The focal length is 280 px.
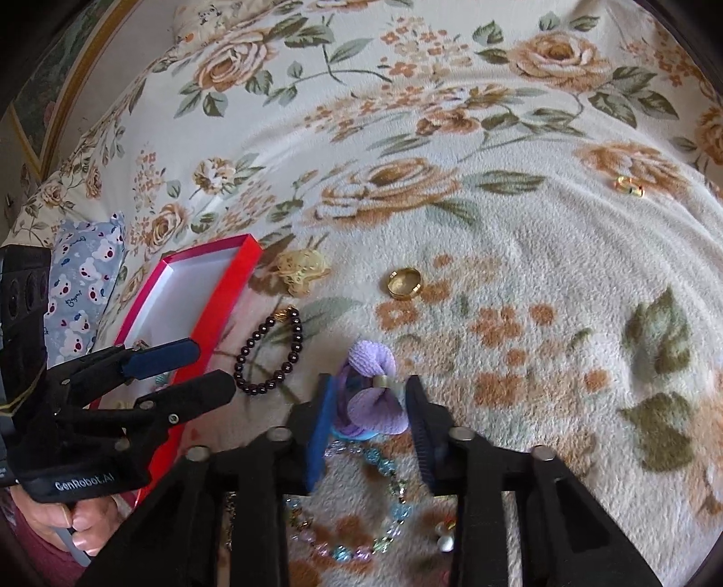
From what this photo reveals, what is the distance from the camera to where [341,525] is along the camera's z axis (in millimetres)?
99

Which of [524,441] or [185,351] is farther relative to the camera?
[185,351]

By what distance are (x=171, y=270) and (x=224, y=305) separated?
0.215 m

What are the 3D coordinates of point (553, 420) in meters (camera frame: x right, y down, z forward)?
(0.081, 0.048, 0.094)

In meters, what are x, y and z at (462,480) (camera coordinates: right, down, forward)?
(0.026, 0.046, 0.061)

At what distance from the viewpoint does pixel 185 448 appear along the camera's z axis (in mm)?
164

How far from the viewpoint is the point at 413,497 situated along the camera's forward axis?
9.9 cm

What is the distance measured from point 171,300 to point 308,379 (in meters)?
0.270

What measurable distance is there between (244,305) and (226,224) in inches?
9.15

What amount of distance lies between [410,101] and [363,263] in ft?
1.103

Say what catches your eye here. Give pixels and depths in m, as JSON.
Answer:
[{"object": "purple scrunchie", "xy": [375, 393], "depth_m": 0.124}]

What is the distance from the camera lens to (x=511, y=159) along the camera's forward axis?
0.682ft

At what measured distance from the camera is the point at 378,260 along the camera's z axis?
19.7 cm

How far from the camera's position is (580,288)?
0.395 ft

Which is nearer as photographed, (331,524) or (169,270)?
(331,524)

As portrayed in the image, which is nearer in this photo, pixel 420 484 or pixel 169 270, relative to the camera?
pixel 420 484

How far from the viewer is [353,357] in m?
0.136

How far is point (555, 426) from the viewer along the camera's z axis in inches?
3.63
